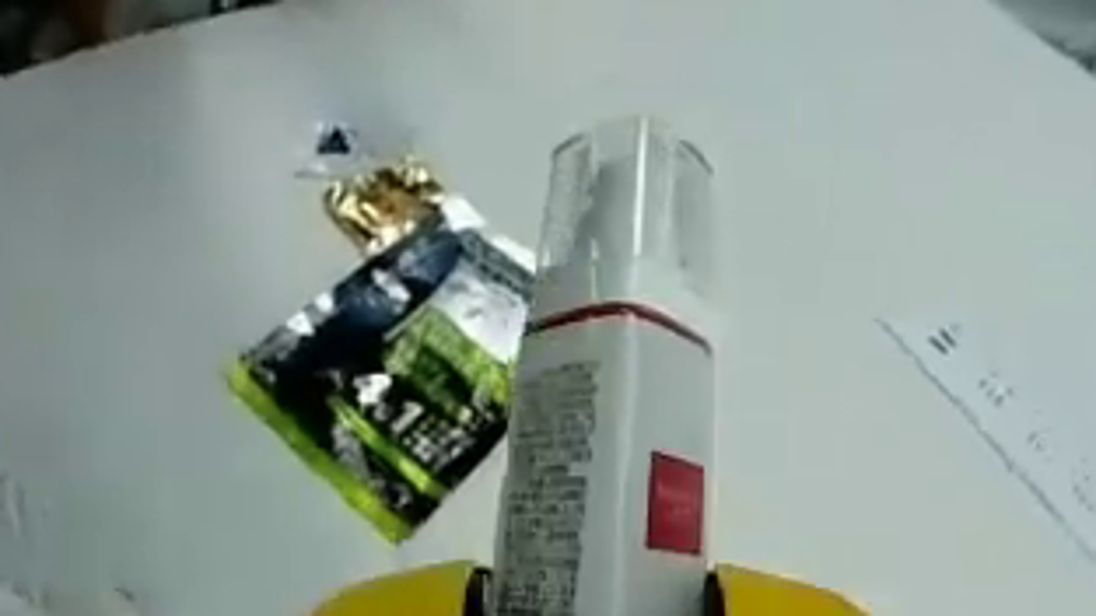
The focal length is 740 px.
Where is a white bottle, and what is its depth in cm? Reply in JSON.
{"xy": [590, 495], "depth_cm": 10.3}
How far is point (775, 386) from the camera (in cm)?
35.9
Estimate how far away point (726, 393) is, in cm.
35.1
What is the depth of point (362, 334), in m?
0.334
